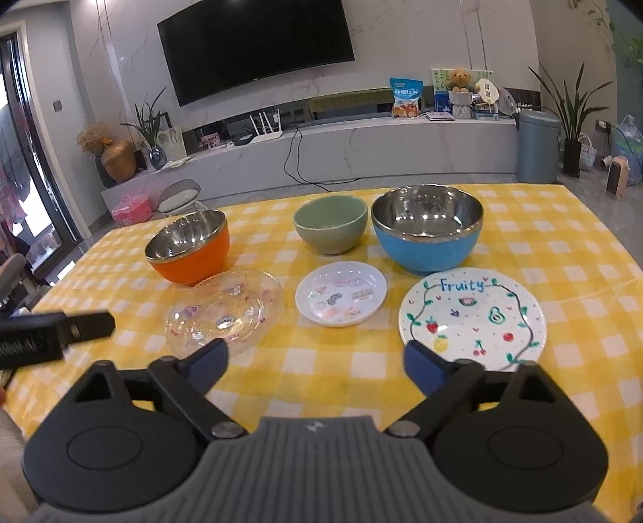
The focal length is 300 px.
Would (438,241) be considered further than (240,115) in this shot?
No

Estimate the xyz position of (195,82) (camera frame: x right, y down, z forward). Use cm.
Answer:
(-78.3, -122.4, 156.6)

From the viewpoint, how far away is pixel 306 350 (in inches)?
10.98

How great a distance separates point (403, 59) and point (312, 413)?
1.821m

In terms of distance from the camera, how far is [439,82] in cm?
138.7

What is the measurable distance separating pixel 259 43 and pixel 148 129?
3.403 ft

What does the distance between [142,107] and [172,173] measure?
2.151ft

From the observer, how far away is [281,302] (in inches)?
13.31

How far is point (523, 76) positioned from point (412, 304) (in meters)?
1.911

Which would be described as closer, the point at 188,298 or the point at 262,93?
the point at 188,298

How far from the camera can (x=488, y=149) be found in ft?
4.443

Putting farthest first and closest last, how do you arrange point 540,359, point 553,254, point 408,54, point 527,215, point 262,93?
point 262,93 → point 408,54 → point 527,215 → point 553,254 → point 540,359

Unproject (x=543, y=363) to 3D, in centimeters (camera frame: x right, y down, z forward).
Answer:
(20.1, 8.1, 20.2)

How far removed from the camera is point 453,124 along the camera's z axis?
1.329 meters

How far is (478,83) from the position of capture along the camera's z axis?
1286 mm

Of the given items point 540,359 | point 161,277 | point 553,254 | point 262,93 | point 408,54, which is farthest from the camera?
point 262,93

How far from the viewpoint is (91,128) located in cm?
178.3

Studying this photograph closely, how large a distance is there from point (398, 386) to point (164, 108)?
7.711ft

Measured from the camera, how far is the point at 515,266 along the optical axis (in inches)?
11.89

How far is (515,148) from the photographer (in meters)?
1.295

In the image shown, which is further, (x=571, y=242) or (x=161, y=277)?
(x=161, y=277)

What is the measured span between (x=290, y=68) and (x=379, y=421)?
5.879 ft

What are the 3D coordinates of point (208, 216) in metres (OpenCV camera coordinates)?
(-0.158, -0.081, 0.422)
